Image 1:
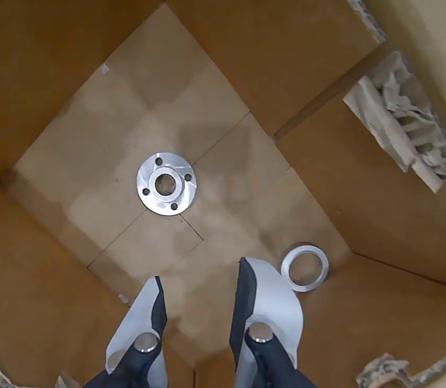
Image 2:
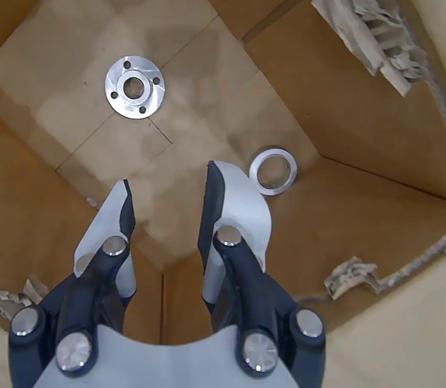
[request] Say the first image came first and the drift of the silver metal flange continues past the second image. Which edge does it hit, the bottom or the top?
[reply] The top
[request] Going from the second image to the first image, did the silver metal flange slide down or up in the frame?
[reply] Down
